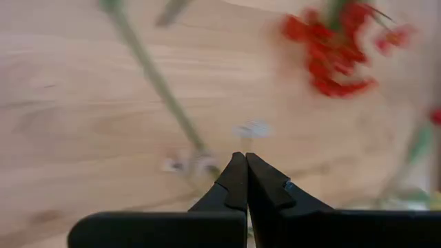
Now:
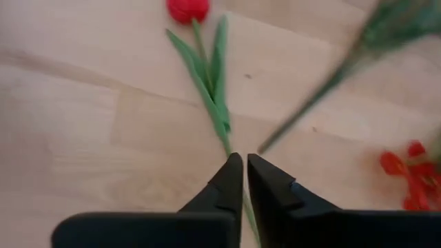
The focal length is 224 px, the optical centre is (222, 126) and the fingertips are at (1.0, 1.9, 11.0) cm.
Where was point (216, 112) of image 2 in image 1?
out of view
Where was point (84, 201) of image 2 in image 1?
out of view
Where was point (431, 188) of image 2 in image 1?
[328, 47]
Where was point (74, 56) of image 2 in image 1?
out of view
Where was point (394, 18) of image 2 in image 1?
out of view
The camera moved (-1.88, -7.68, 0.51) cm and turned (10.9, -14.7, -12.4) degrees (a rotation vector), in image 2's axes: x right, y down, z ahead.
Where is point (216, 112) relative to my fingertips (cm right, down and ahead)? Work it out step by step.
Same point in image 1: out of view, so can't triangulate
Depth ≈ 19.3 cm
Right of the camera = (x - centre x) · depth / focal length = (216 - 222) · 19.3 / 224 = -0.5 cm
Down from the camera = (y - centre y) · depth / focal length = (112 - 126) · 19.3 / 224 = -1.2 cm
From the fingertips = (right, down, depth) - fingertips = (-0.5, -1.2, 19.3) - (1.0, 1.9, 11.0) = (-1.5, -3.1, 8.3) cm
Between the fingers? no
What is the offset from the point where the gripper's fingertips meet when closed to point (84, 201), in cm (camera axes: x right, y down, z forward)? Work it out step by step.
Same point in image 1: out of view, so can't triangulate
Depth ≈ 17.9 cm
Right of the camera ≈ -11.2 cm
Down from the camera ≈ 6.1 cm
From the fingertips = (right, down, depth) - fingertips = (-11.2, 6.1, 17.9) - (1.0, 1.9, 11.0) = (-12.2, 4.2, 6.9) cm
Between the fingers? no
